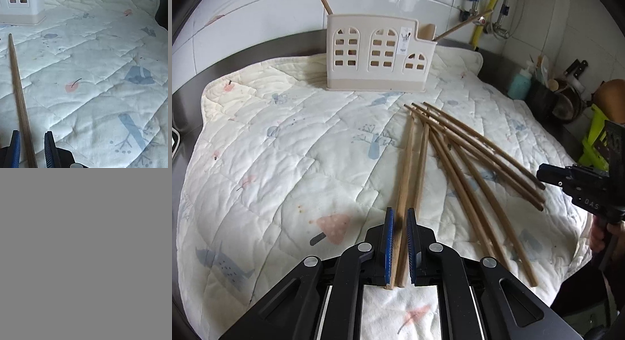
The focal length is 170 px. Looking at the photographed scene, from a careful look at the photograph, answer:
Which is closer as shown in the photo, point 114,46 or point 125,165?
point 125,165

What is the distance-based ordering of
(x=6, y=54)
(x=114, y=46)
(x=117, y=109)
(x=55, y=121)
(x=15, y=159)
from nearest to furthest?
1. (x=15, y=159)
2. (x=55, y=121)
3. (x=117, y=109)
4. (x=6, y=54)
5. (x=114, y=46)

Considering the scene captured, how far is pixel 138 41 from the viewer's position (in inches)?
12.01

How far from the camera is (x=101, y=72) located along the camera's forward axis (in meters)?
0.22

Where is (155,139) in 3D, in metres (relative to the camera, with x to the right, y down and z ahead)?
(0.076, 0.053, 0.154)

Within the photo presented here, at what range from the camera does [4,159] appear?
3.01 inches

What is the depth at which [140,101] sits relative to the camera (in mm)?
190

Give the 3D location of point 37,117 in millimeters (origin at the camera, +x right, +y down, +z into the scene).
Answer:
(-44, 32, 154)

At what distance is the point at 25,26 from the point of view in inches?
11.93

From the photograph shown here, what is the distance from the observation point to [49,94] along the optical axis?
0.18m

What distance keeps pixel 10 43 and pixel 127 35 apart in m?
0.22

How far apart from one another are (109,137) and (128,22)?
309 mm

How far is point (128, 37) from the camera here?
31.3 cm

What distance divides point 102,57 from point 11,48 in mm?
136

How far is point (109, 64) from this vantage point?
23.5 centimetres

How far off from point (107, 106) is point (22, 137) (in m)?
0.09

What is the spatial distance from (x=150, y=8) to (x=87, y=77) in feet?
1.14

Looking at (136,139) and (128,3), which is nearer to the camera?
(136,139)

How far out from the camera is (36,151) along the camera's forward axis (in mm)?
128

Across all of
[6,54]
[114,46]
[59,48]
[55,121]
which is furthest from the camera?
[114,46]

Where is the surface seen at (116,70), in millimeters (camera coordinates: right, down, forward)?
(44, -18, 226)

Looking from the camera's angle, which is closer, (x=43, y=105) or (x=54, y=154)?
(x=54, y=154)

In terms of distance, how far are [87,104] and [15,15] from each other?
0.784ft
